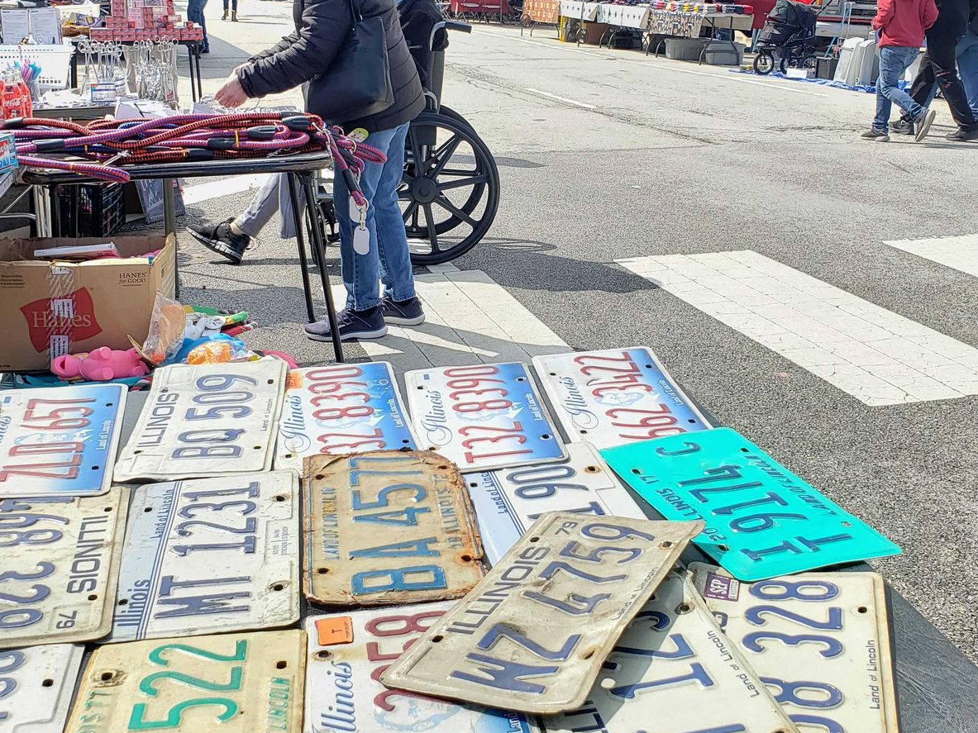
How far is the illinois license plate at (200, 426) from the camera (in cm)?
225.0
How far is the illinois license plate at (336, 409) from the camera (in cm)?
234.8
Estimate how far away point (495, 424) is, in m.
2.348
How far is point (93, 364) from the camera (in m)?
4.086
